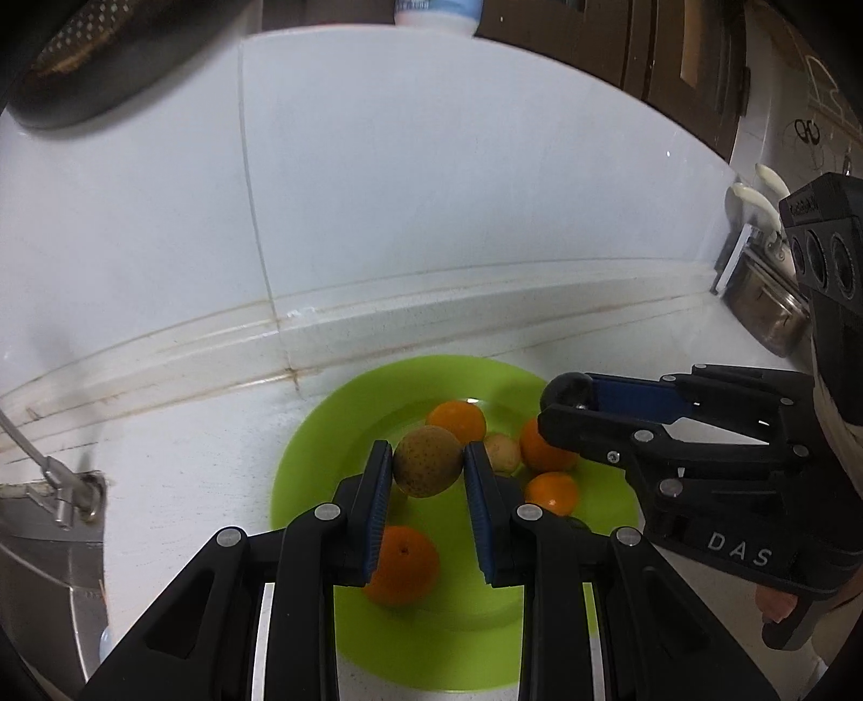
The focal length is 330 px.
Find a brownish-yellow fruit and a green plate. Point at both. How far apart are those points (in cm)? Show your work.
Brownish-yellow fruit: pixel (426, 461), depth: about 10.8 cm
Green plate: pixel (459, 638), depth: about 12.3 cm
Difference in the image plane: about 10.4 cm
Depth difference = 12.3 - 10.8 = 1.5 cm
Straight-line distance = sqrt(difference in the image plane^2 + depth difference^2) = sqrt(10.4^2 + 1.5^2) = 10.5 cm
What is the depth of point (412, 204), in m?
0.208
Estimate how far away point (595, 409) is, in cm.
13.2
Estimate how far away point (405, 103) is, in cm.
15.3
